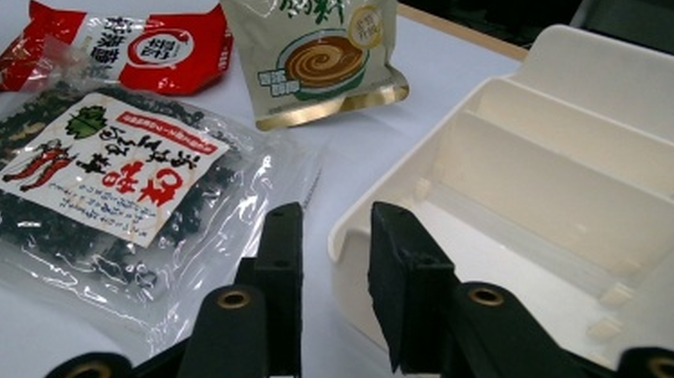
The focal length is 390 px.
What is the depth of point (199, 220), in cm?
24.4
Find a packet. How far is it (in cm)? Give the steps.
Position in the image: (314, 36)
Edge pixels: (242, 60), (394, 40)
Apparent size = sqrt((394 - 242)^2 + (60 - 40)^2) = 153 px
Physical size: about 11.8 cm
Depth = focal length * physical size / apparent size = 390 * 11.8 / 153 = 30.1 cm
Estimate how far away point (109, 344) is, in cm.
20.5
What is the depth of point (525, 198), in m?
0.244
